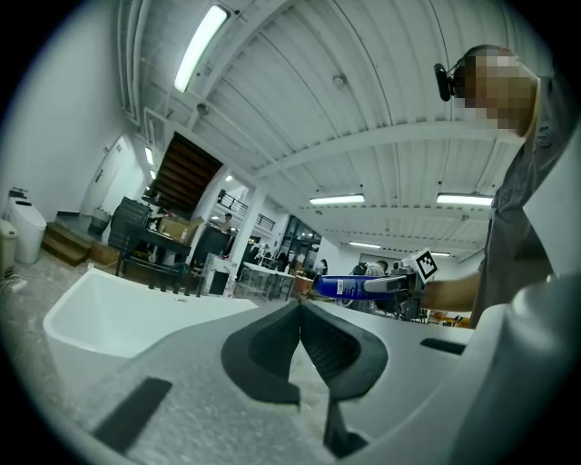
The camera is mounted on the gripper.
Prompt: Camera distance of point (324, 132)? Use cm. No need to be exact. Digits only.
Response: 169

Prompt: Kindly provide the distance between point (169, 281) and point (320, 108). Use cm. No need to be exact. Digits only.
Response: 354

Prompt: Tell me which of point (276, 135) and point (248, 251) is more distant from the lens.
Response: point (248, 251)

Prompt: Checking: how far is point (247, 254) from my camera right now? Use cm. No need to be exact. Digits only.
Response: 351

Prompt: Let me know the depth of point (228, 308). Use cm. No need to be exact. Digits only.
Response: 117

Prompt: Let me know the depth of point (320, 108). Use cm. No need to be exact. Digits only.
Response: 136

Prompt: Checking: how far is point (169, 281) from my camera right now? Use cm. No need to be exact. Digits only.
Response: 185

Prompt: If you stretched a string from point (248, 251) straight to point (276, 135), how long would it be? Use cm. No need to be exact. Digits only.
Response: 277

